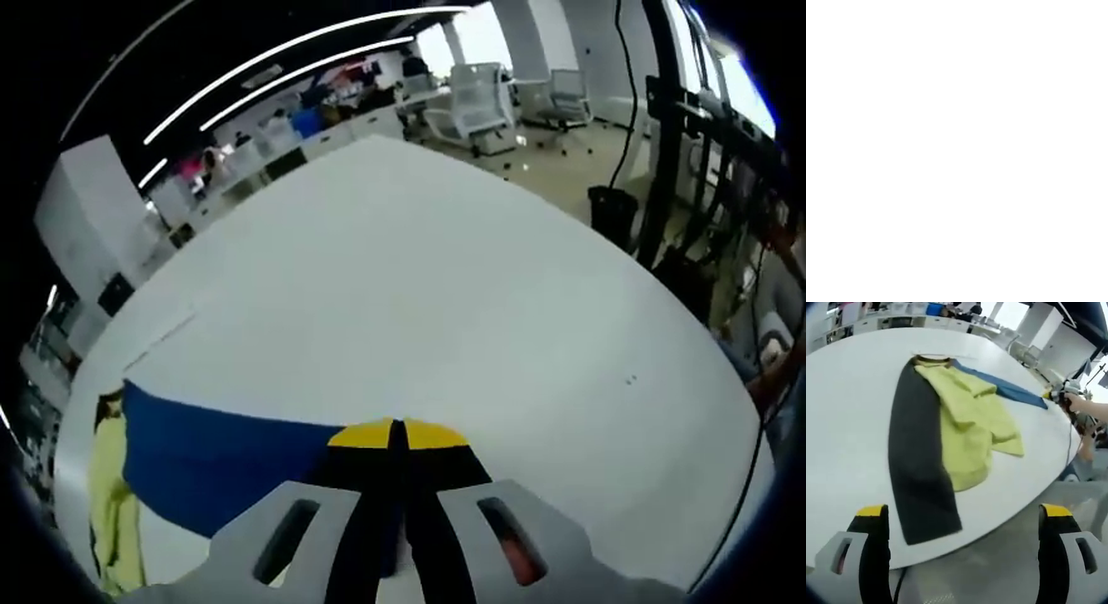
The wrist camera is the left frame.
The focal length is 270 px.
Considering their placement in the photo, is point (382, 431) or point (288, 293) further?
point (288, 293)

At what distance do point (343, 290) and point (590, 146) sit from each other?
3236 mm

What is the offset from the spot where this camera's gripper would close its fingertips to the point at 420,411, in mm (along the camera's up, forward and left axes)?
(-4, 9, 0)

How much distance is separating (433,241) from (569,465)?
0.204 metres

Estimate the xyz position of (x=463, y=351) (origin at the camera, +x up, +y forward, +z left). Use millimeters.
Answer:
(-29, 153, -38)

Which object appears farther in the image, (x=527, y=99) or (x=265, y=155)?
(x=527, y=99)

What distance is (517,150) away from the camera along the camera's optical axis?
2.221 meters

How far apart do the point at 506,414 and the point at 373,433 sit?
69 mm

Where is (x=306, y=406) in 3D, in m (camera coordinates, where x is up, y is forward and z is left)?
(-0.069, 0.159, 0.060)

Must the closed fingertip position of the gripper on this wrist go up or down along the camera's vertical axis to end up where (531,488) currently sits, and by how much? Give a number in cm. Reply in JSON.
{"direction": "down", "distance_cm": 3.0}

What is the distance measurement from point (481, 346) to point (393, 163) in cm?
40.8

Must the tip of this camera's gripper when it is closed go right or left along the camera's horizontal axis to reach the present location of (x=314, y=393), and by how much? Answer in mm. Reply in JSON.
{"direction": "left", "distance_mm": 68}

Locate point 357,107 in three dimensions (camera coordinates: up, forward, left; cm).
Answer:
(163.2, 178.2, 34.7)

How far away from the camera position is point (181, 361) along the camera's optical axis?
24.8 centimetres

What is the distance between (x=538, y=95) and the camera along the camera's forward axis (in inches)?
75.66

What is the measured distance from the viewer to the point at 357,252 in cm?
26.4

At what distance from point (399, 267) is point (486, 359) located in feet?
0.373

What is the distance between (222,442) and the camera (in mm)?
149

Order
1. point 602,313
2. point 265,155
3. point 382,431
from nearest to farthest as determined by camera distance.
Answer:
1. point 382,431
2. point 602,313
3. point 265,155

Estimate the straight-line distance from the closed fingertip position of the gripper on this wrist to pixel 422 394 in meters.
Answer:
0.016

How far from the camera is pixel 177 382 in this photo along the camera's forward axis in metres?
0.223

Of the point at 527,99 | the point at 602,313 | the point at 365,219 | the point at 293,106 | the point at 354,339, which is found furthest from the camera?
the point at 293,106

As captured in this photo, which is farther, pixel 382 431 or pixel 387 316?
pixel 387 316

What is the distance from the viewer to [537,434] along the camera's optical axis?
0.106 meters

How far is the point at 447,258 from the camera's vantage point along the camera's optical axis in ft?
0.701

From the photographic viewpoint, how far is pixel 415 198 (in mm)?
309

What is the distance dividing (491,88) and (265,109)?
6770 mm
